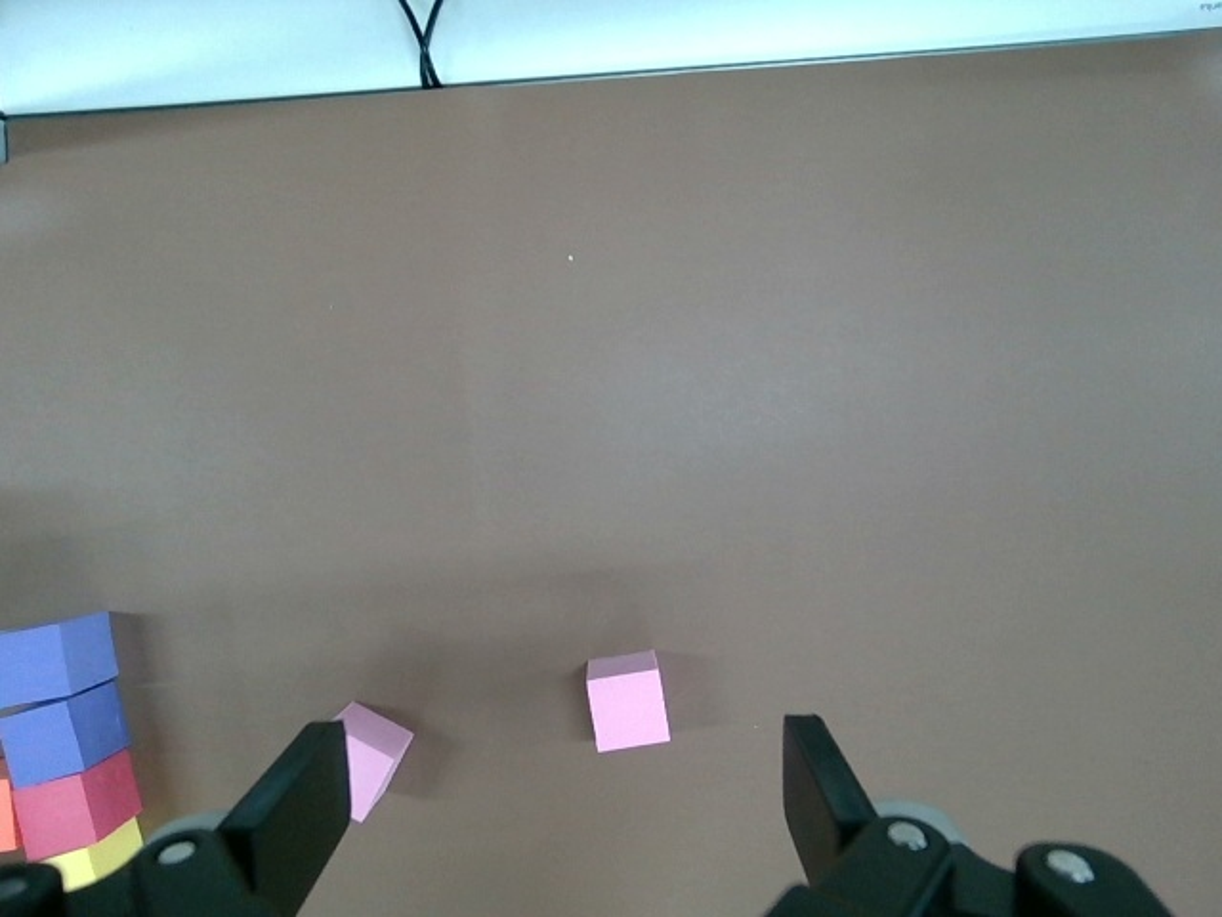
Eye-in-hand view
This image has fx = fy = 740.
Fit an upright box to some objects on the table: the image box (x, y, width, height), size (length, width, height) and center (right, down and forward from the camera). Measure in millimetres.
- pink cube: [586, 651, 84, 102]; [66, 60, 61]; [14, 203, 631] mm

